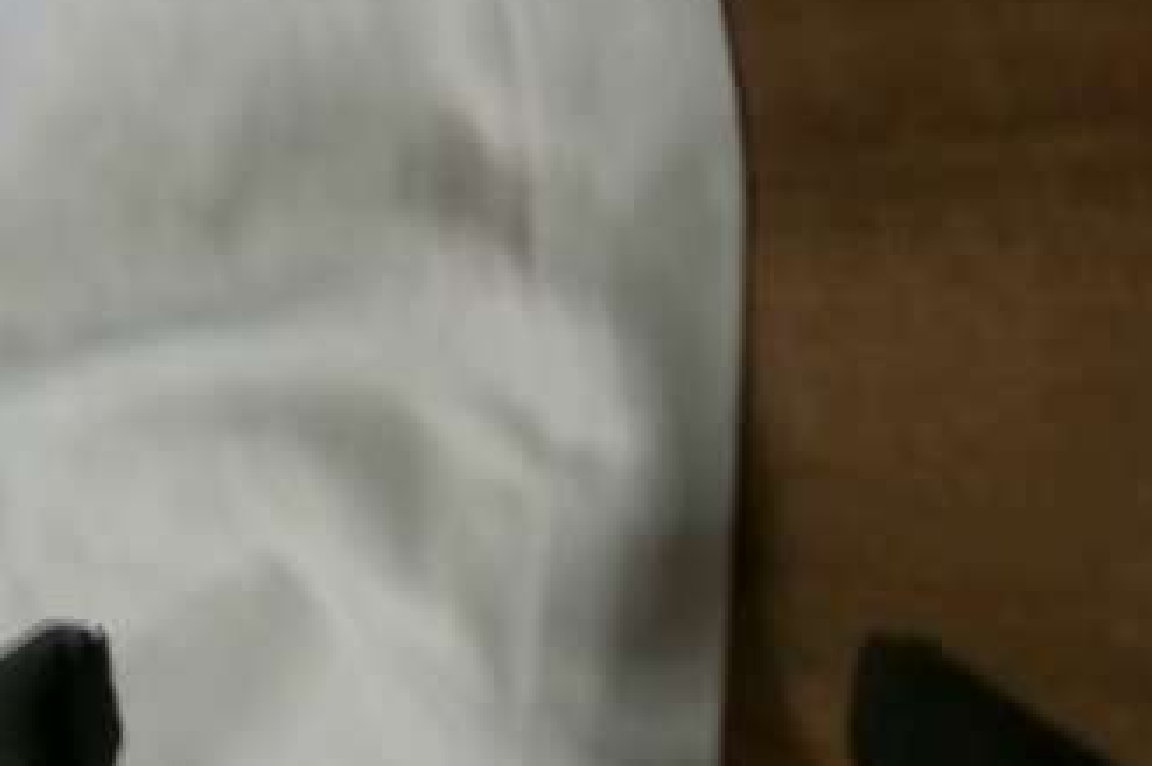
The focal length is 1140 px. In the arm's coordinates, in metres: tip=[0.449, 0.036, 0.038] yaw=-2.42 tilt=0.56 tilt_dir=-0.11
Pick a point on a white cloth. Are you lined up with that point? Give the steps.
White cloth: pixel (61, 169)
Going straight down, the gripper lands at: (636, 540)
Gap right in the picture ≈ -0.091 m
Gap up in the picture ≈ 0.047 m
Picture right, in the arm's axes = (cos(yaw), sin(yaw)) = (cos(-2.42), sin(-2.42)) = (-0.751, -0.661)
Picture up, in the arm's axes = (-sin(yaw), cos(yaw)) = (0.661, -0.751)
Move = gap right × picture right + gap up × picture up = -0.091 × (-0.751, -0.661) + 0.047 × (0.661, -0.751) = (0.099, 0.025) m
Goal = tip + move = (0.449, 0.036) + (0.099, 0.025) = (0.548, 0.061) m
Distance to move = √(0.099² + 0.025²) = 0.102 m
Lined up (within 0.02 m)? 0.102 ≥ 0.02, so no
